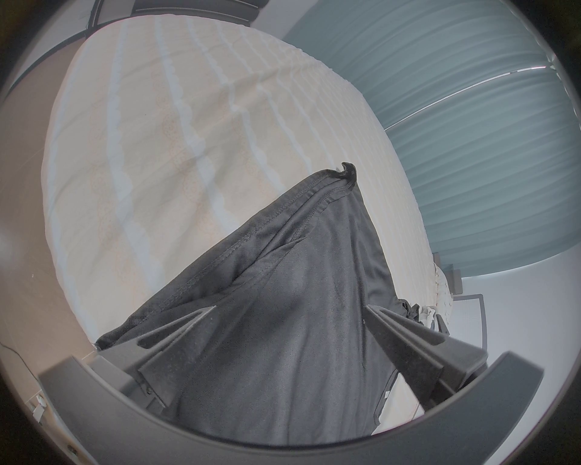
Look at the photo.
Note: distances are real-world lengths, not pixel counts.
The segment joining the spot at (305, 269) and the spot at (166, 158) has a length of 0.179 m.
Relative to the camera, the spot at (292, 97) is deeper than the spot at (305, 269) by 0.074 m.
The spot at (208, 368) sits 0.090 m from the camera.
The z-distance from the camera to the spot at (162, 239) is 0.100 m.
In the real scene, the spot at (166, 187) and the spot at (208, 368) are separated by 0.149 m, point to point.
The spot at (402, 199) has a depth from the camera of 0.601 m.
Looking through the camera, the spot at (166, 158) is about 0.109 m away.
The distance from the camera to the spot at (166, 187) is 0.106 m.
